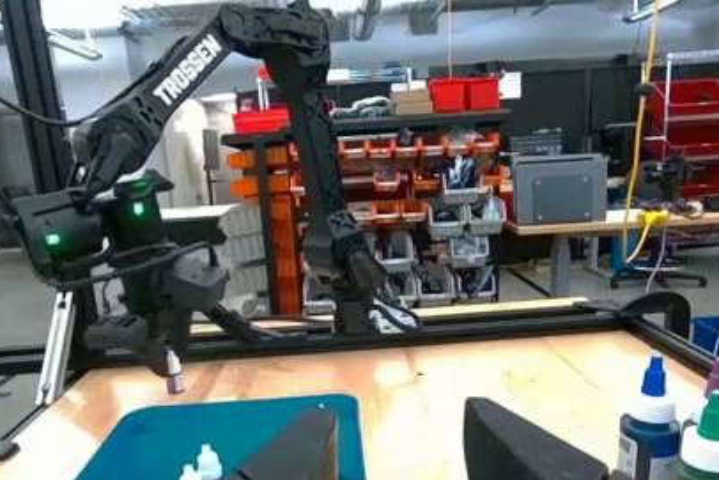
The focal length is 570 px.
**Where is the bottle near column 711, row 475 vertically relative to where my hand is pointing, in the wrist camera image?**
Just 122 millimetres down.

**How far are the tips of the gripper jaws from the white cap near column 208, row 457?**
That's about 365 millimetres.

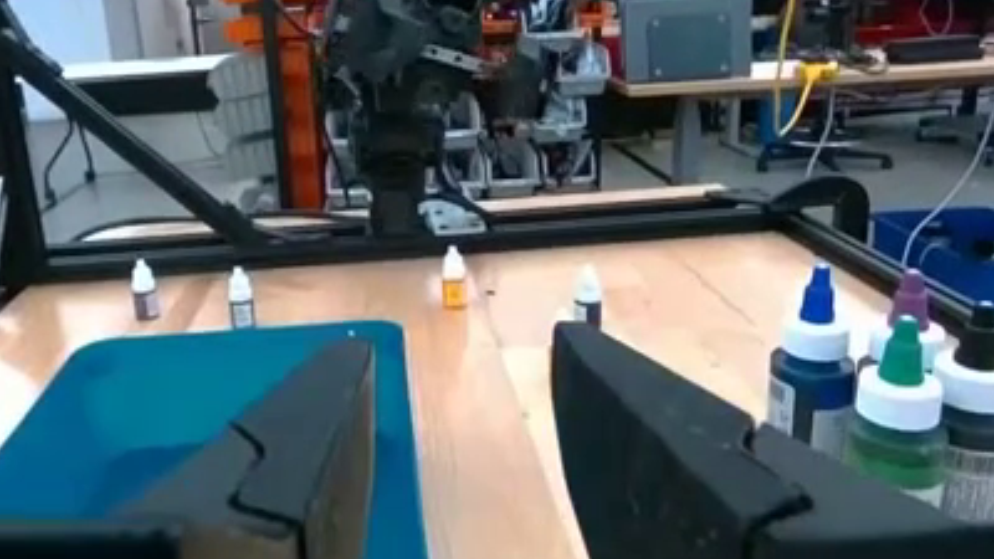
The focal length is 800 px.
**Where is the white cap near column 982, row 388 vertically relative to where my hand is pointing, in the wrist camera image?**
Just 113 millimetres down.

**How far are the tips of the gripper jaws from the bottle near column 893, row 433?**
That's about 262 millimetres.

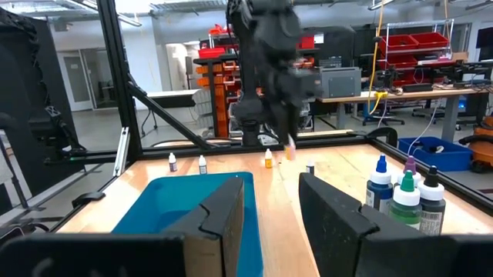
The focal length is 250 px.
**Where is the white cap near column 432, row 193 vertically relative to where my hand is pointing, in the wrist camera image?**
Just 113 millimetres down.

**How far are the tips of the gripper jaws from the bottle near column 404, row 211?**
That's about 264 millimetres.

